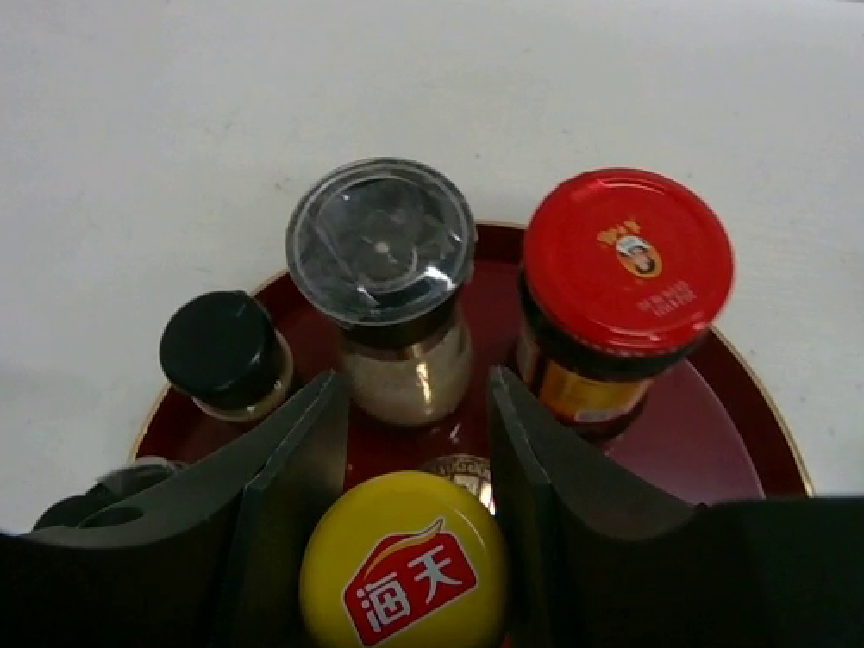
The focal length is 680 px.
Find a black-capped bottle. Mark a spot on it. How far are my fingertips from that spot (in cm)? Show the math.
Where the fingertips would meet: at (416, 385), depth: about 14.9 cm
Black-capped bottle: at (223, 350), depth: about 23.3 cm
Forward = object depth - fingertip depth = 23.3 - 14.9 = 8.4 cm
Right of the fingertips: about -6.9 cm
Down from the fingertips: about -0.1 cm
Total distance = sqrt(forward^2 + right^2 + down^2) = sqrt(8.4^2 + (-6.9)^2 + (-0.1)^2) = 10.9 cm
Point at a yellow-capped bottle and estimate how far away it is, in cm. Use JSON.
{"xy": [402, 583], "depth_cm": 9.3}
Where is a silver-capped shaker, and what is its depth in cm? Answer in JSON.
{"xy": [380, 249], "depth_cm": 21.9}
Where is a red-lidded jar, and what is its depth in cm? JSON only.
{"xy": [628, 267], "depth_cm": 20.9}
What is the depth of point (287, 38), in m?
0.449
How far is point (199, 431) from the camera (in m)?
0.328
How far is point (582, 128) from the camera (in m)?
0.408
